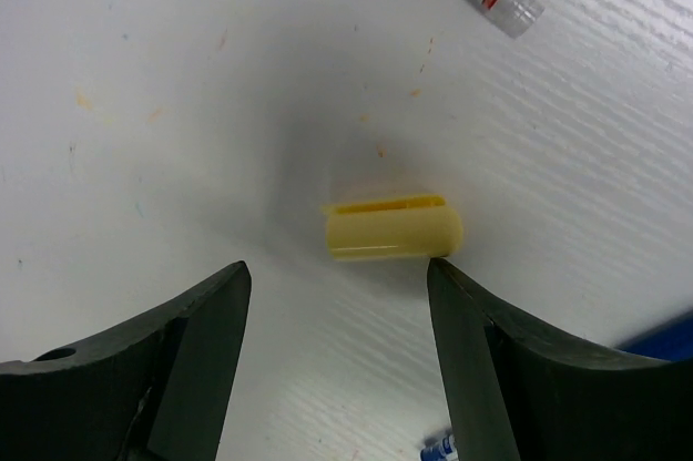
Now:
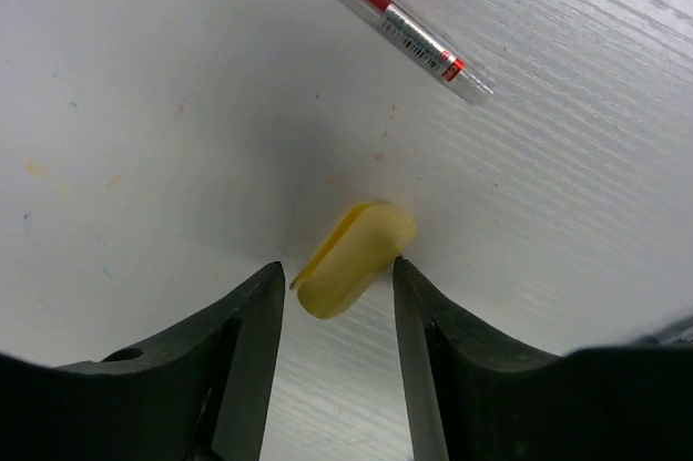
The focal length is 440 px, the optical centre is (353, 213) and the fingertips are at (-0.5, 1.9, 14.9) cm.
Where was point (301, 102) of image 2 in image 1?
[339, 35]
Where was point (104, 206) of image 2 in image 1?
[142, 141]
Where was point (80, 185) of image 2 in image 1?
[122, 119]
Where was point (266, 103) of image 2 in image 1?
[305, 35]
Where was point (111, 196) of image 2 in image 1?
[149, 131]
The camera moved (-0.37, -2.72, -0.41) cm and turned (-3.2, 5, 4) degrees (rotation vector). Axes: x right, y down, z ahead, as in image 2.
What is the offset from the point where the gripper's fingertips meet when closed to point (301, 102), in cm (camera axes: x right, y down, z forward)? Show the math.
Match in image 1: (339, 35)
Lens distortion: small
Without the rotation = (339, 35) rotated by (3.2, -5, -4) degrees = (286, 7)
Shift in y = 7 − 102 = -95 px
Pixels from centre = 7 − 213 = -206 px
Depth = (focal length × move down − pixels from centre × move ahead) ÷ shift = (440 × (-2.72) − (-206) × (-0.41)) ÷ (-95) = (-1196.8 − 84.46) ÷ (-95) = -1281.26 ÷ (-95) = 13.5 cm
Right of the camera = (x − centre x) × depth ÷ focal length = (301 − 353) × 13.5 ÷ 440 = -1.6 cm
Down from the camera = (y − centre y) × depth ÷ focal length = (102 − 213) × 13.5 ÷ 440 = -3.4 cm
Offset = (right, down, depth) − fingertips = (-1.6, -3.4, 13.5) − (-0.5, 1.9, 14.9) = (-1.1, -5.3, -1.4) cm
Between the fingers? no
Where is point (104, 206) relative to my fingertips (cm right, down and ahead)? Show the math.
Match in image 1: (142, 141)
Lens distortion: small
Without the rotation = (142, 141) rotated by (3.2, -5, -4) degrees = (84, 129)
Shift in y = 129 − 206 = -77 px
Pixels from centre = 129 − 213 = -84 px
Depth = (focal length × move down − pixels from centre × move ahead) ÷ shift = (440 × (-2.72) − (-84) × (-0.41)) ÷ (-77) = (-1196.8 − 34.44) ÷ (-77) = -1231.24 ÷ (-77) = 16.0 cm
Right of the camera ≈ -9.2 cm
Down from the camera ≈ -0.3 cm
Offset = (right, down, depth) − fingertips = (-9.2, -0.3, 16.0) − (-0.5, 1.9, 14.9) = (-8.7, -2.2, 1.1) cm
Between the fingers? no
